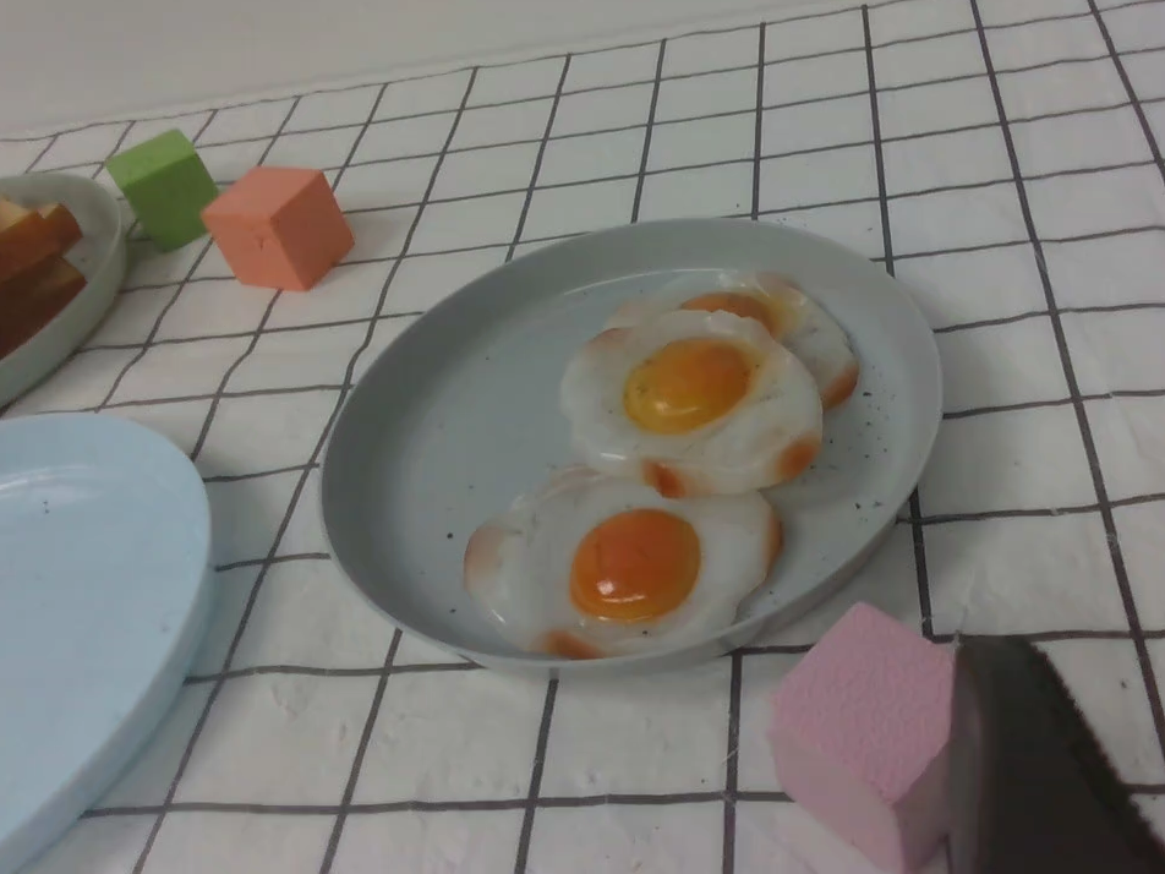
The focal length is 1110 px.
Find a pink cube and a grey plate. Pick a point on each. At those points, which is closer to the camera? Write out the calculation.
Pink cube: at (862, 700), depth: about 22.5 cm
Grey plate: at (448, 443), depth: about 36.0 cm
Compare the depths: 22.5 < 36.0
Answer: pink cube
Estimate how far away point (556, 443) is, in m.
0.35
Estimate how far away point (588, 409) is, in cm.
33.4
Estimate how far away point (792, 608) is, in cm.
27.6
